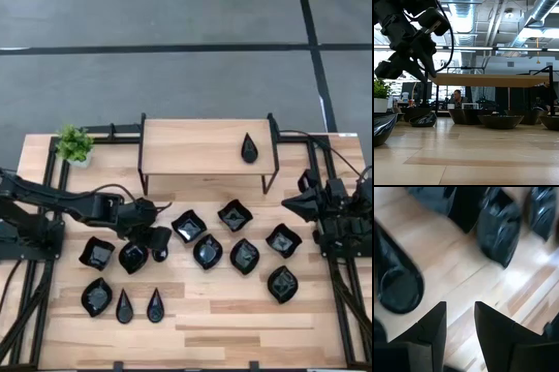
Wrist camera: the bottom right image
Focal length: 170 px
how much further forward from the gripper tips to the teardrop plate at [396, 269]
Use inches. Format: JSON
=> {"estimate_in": 2.2}
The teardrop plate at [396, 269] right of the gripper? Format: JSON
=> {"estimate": false}
